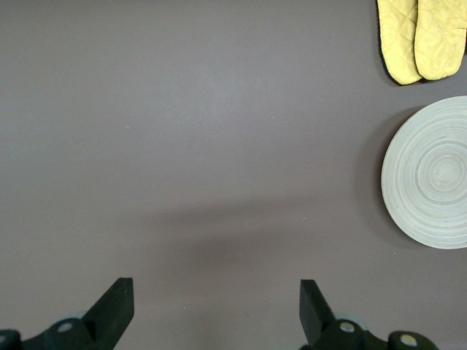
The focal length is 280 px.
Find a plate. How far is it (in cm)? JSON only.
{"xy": [424, 176], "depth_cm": 54.9}
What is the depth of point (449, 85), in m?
0.55
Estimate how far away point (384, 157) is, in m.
0.56
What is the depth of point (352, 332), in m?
0.10
